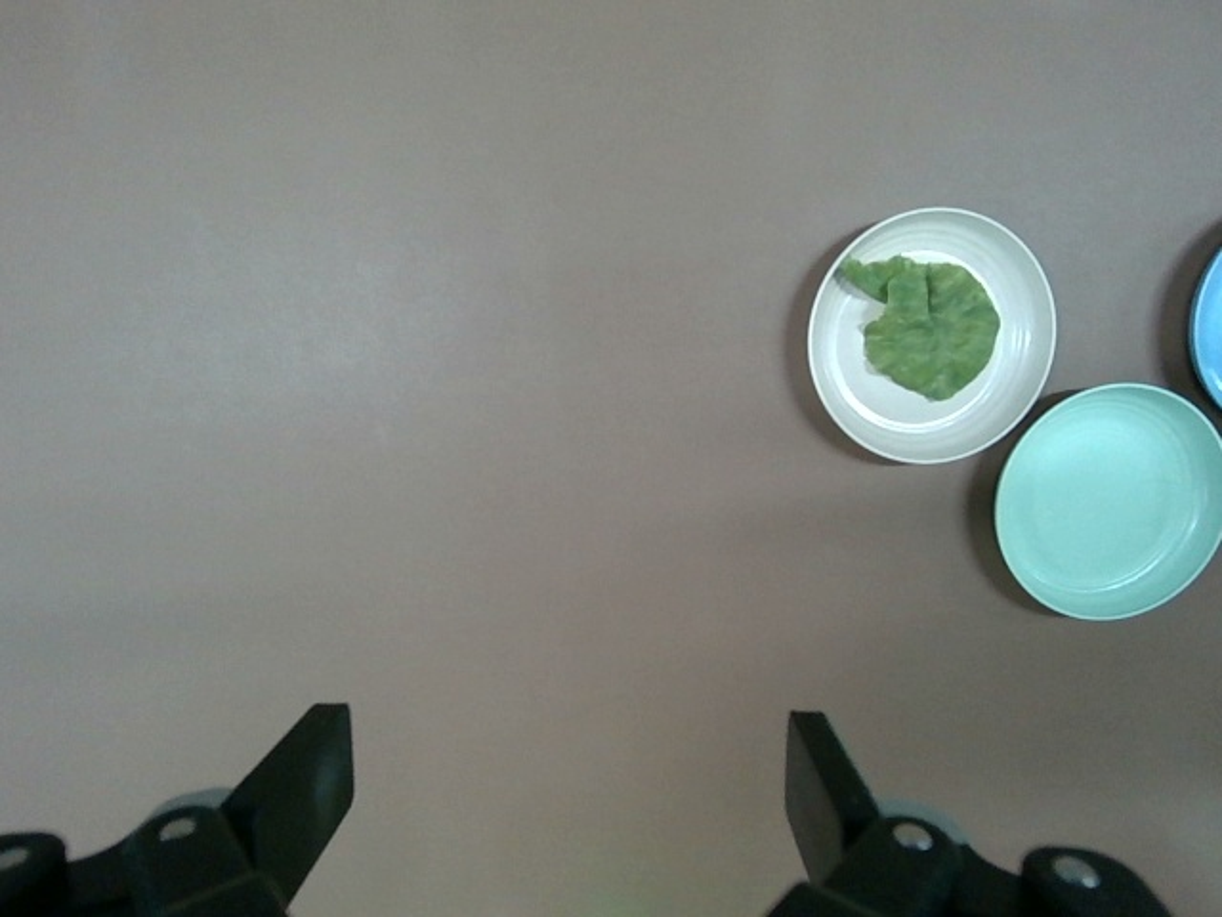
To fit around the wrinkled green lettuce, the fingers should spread 4.1 inches.
